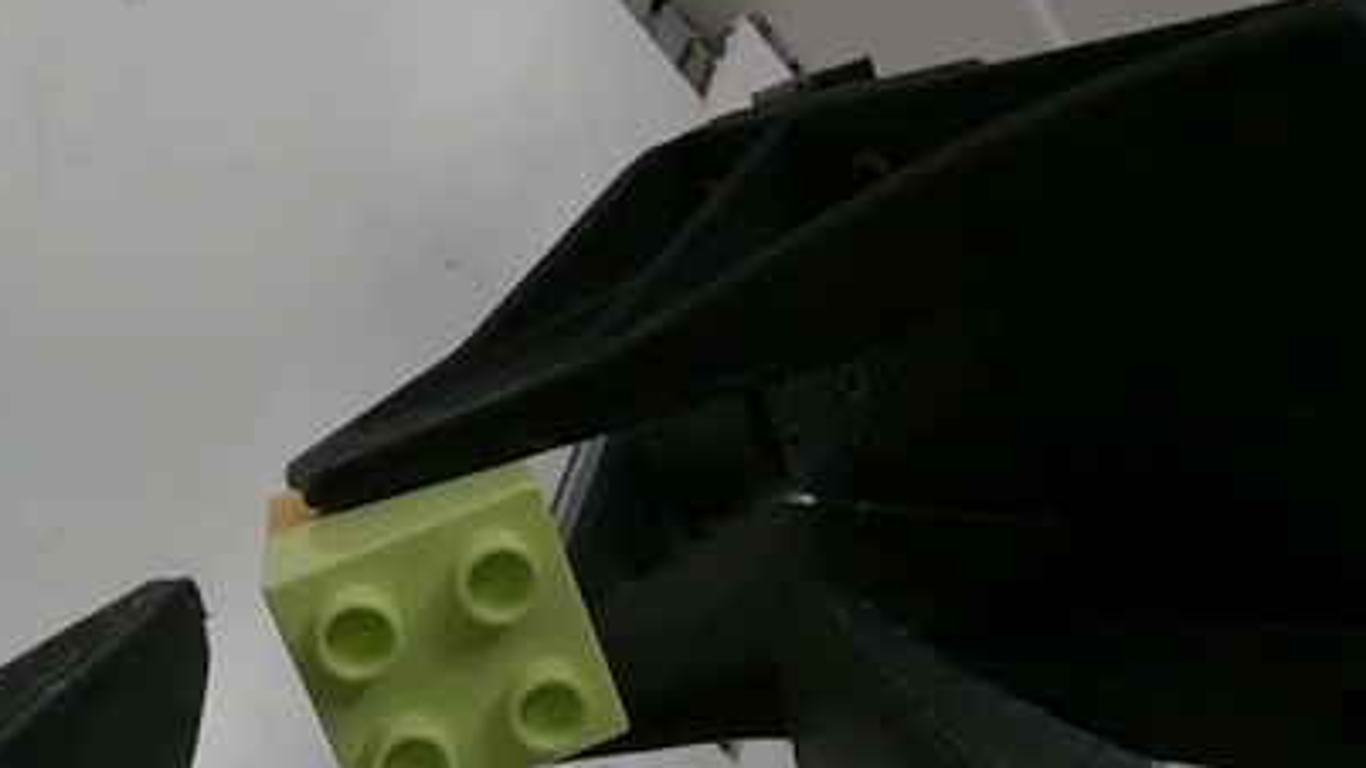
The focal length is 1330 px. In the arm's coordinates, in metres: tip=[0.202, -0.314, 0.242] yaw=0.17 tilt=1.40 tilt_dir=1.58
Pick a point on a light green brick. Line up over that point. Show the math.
Light green brick: at (433, 616)
Spot straight below the gripper: (484, 609)
Offset right in the picture: about -0.008 m
Offset up in the picture: about -0.004 m
Picture right, in the arm's axes = (cos(yaw), sin(yaw)) = (cos(0.17), sin(0.17)) = (0.986, 0.169)
Picture up, in the arm's axes = (-sin(yaw), cos(yaw)) = (-0.169, 0.986)
Move = offset right * picture right + offset up * picture up = -0.008 * (0.986, 0.169) + (-0.004) * (-0.169, 0.986) = (-0.007, -0.005) m
Goal = tip + move = (0.202, -0.314) + (-0.007, -0.005) = (0.195, -0.319) m
Length of the move = sqrt((-0.007)^2 + (-0.005)^2) = 0.009 m
Already lined up (within 0.02 m)? 0.009 < 0.02, so yes
